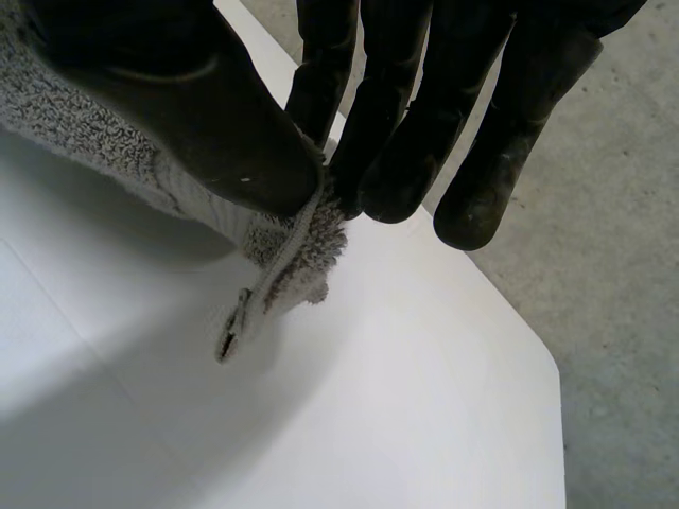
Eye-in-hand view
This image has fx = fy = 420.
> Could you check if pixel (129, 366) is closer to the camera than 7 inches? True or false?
false
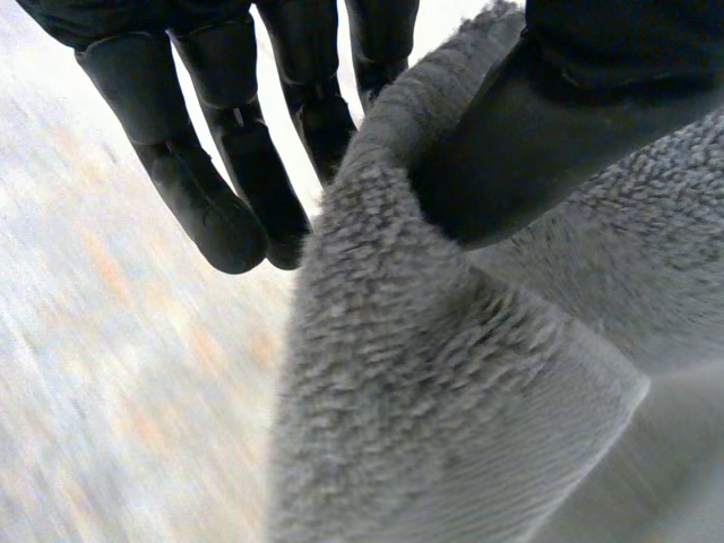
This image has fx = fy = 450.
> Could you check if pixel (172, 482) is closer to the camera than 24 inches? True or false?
true
